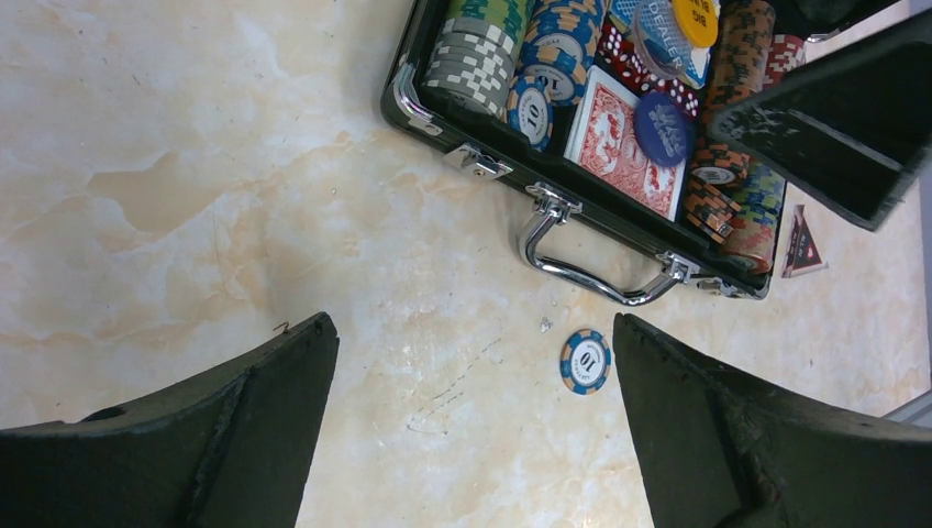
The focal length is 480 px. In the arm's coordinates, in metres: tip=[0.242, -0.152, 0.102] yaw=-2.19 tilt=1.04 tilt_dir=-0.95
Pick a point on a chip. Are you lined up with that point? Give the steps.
Chip: pixel (587, 354)
Going straight down, the gripper lands at: (381, 318)
Offset right in the image ~ 0.131 m
Offset up in the image ~ -0.024 m
Image right, in the arm's axes = (cos(yaw), sin(yaw)) = (cos(-2.19), sin(-2.19)) = (-0.580, -0.814)
Image up, in the arm's axes = (-sin(yaw), cos(yaw)) = (0.814, -0.580)
Move = offset right * image right + offset up * image up = 0.131 * (-0.580, -0.814) + (-0.024) * (0.814, -0.580) = (-0.096, -0.093) m
New position = tip + move = (0.242, -0.152) + (-0.096, -0.093) = (0.146, -0.245) m
Length of the move = sqrt((-0.096)**2 + (-0.093)**2) = 0.134 m
Lined up (within 0.02 m)? 0.134 >= 0.02, so no
